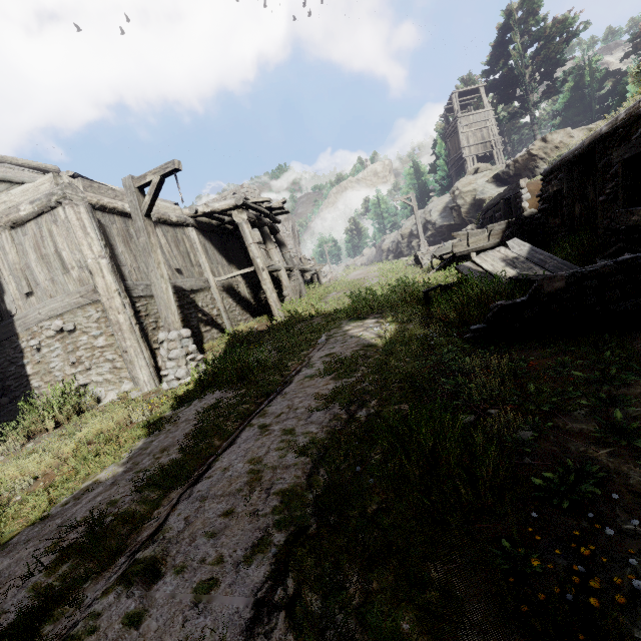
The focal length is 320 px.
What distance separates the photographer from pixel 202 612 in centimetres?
180

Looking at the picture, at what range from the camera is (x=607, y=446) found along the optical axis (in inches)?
91.7

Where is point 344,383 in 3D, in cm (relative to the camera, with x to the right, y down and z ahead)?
(33, 87, 445)

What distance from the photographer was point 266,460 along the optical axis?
10.3 ft

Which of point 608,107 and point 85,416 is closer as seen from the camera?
point 85,416

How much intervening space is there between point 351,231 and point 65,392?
244 ft

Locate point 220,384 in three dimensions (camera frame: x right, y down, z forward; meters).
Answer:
(-1.80, 1.15, 5.80)

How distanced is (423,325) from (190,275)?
8.55 m

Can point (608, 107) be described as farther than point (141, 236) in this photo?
Yes

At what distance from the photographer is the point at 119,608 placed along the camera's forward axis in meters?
2.01

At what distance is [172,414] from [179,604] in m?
3.39

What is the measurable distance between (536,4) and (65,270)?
1698 inches

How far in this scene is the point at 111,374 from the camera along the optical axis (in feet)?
25.8

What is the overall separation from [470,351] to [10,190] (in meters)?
11.1

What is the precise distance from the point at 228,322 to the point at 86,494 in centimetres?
957

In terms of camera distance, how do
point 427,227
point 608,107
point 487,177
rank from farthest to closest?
point 608,107 → point 427,227 → point 487,177

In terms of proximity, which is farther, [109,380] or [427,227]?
[427,227]

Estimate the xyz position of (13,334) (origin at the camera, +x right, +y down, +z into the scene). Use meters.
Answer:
(-7.95, 0.35, 8.30)

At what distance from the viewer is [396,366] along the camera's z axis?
185 inches

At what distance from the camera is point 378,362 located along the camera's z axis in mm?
4773

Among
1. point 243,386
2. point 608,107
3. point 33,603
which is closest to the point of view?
point 33,603

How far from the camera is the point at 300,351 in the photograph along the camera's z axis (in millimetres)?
6902

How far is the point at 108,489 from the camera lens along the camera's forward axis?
3432 mm
